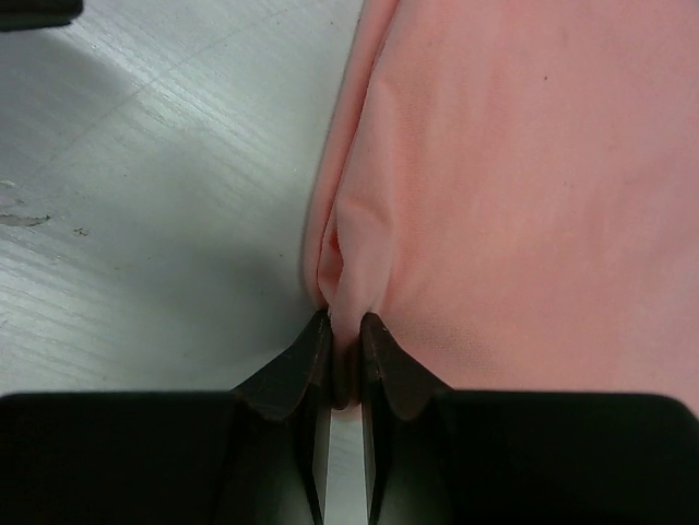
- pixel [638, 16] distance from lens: 171 mm
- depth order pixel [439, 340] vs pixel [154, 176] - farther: Pixel [439, 340]
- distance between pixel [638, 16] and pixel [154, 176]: 194 mm
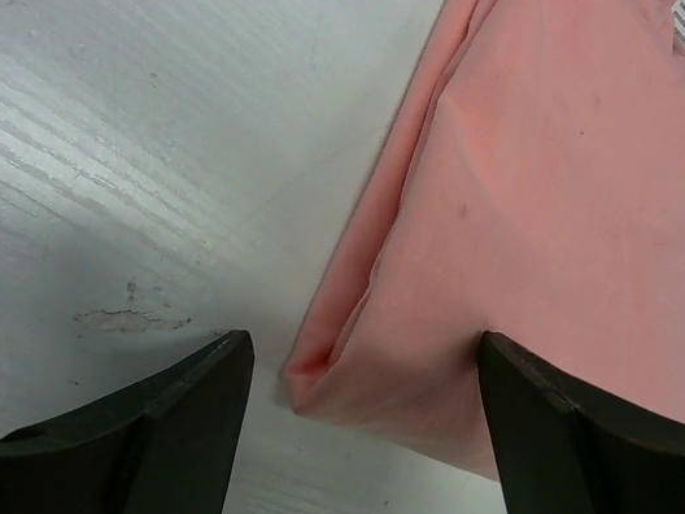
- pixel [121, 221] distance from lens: 136 mm
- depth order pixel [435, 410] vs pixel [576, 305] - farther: Pixel [576, 305]
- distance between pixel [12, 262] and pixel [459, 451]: 134 mm
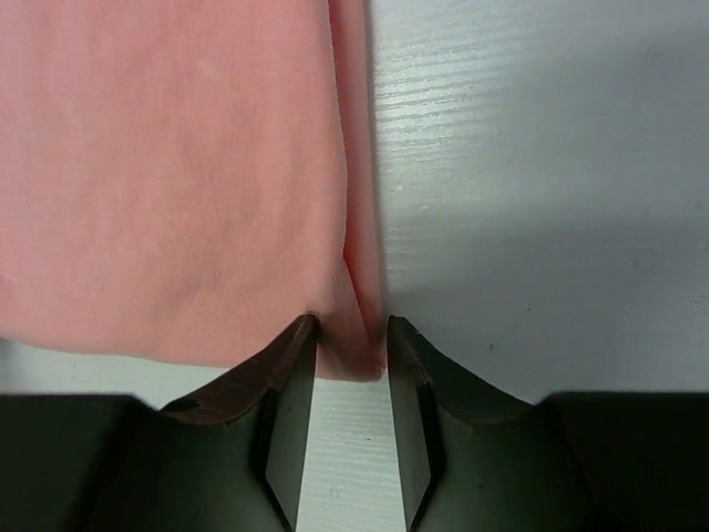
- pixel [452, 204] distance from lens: 132 mm
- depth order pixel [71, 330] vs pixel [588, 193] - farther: Pixel [71, 330]
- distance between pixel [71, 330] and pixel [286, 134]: 143 mm
